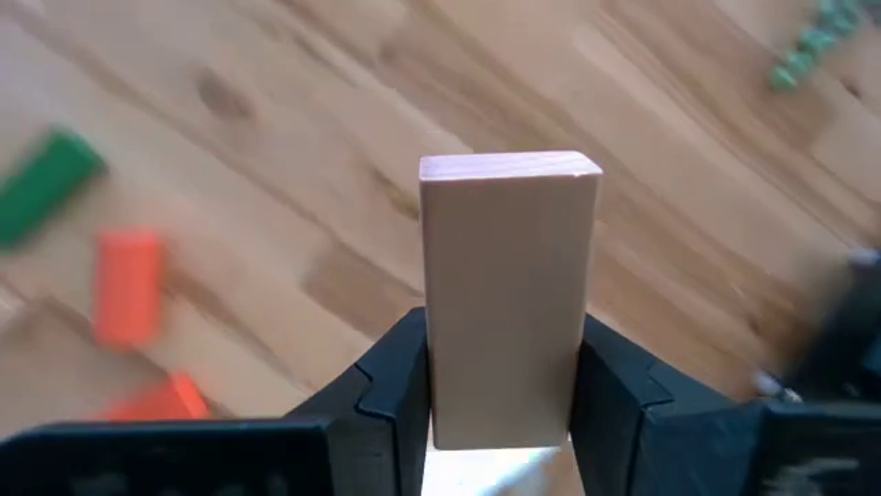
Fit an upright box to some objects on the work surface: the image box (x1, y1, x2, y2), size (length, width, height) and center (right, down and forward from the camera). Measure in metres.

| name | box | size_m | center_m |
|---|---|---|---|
| red toy block | [95, 230, 162, 351] | [0.066, 0.029, 0.027] | [-0.177, 0.023, 0.262] |

